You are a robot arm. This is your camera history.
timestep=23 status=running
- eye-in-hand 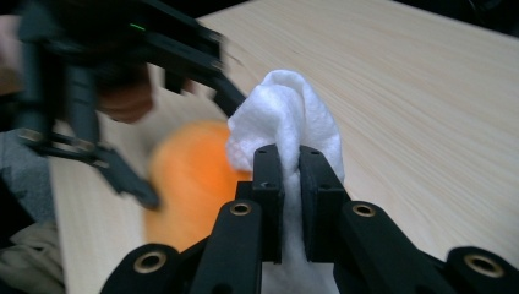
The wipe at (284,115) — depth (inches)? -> 3.9
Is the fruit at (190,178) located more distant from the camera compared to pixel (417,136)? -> No.
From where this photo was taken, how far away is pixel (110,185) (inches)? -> 5.1
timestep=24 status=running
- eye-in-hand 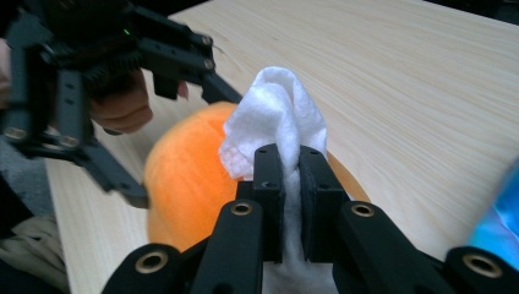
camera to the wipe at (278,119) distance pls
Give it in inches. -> 3.9
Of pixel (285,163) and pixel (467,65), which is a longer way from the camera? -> pixel (467,65)
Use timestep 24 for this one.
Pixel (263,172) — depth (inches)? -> 3.3
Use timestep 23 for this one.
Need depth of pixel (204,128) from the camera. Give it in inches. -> 5.3
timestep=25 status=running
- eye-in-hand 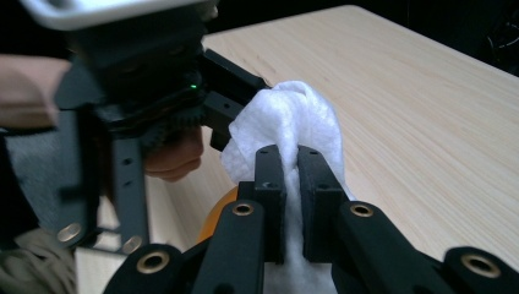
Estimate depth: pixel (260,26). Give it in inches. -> 20.4
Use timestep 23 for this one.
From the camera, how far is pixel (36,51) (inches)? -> 5.3
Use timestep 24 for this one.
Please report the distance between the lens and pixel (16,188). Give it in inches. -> 44.8
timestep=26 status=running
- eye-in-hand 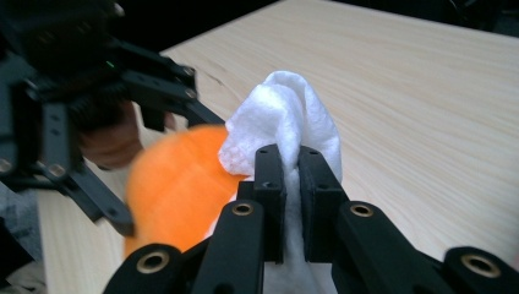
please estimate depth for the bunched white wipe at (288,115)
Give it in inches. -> 3.9
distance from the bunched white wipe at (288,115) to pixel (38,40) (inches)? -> 5.1
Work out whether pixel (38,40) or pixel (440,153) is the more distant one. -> pixel (440,153)
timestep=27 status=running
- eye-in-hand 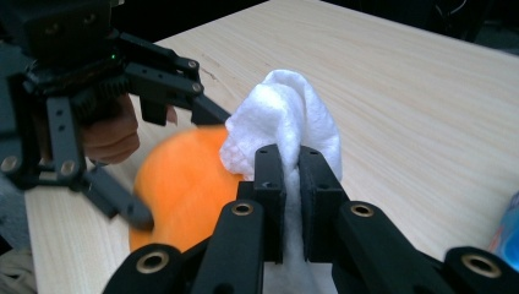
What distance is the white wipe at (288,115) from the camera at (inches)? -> 3.9
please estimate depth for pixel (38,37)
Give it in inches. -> 4.9
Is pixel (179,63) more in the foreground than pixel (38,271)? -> Yes.
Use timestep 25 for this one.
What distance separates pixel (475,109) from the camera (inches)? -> 13.5
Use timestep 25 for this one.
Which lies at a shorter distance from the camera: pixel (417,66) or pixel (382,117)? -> pixel (382,117)
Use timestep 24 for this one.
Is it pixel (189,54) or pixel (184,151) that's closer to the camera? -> pixel (184,151)
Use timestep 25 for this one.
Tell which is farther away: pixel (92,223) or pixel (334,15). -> pixel (334,15)
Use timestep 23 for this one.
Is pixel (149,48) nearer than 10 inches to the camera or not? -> Yes.
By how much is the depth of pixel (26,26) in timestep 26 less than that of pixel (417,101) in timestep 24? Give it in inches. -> 6.7
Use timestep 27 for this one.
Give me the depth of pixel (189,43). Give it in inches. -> 19.2
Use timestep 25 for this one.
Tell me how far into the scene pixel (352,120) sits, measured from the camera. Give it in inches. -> 12.9
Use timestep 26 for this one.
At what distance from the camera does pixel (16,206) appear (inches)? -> 47.6
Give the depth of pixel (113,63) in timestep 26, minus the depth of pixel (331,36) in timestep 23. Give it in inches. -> -10.2
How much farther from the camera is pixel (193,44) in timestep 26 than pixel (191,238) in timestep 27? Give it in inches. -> 16.4
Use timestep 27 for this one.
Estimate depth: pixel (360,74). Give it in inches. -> 14.7
